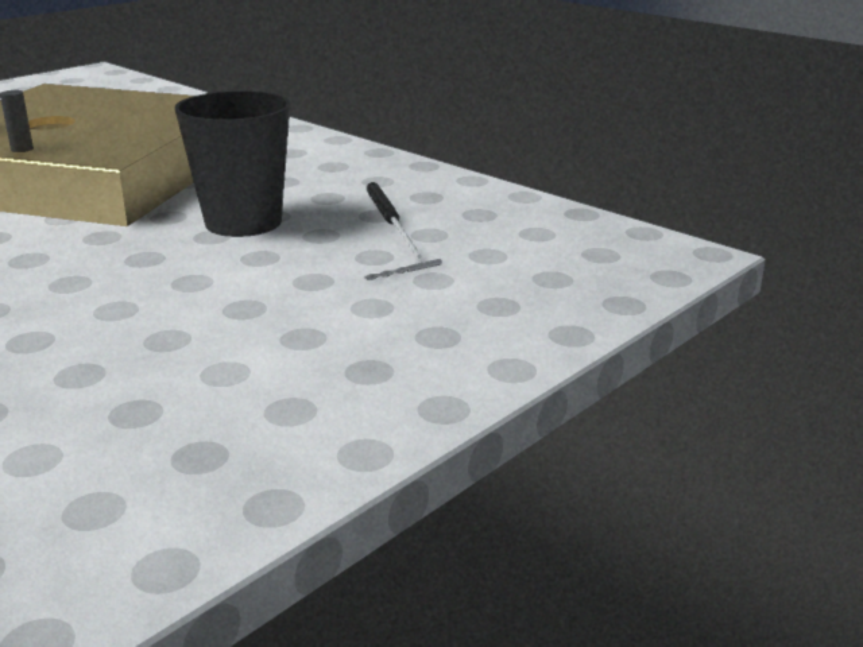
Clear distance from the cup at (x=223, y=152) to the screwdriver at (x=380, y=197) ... 73 mm
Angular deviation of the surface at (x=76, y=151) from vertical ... 90 degrees
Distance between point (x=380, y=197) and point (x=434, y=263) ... 117 mm
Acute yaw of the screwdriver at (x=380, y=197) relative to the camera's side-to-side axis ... 74 degrees
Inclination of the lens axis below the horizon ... 27 degrees
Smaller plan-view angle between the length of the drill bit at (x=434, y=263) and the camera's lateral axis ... 29 degrees
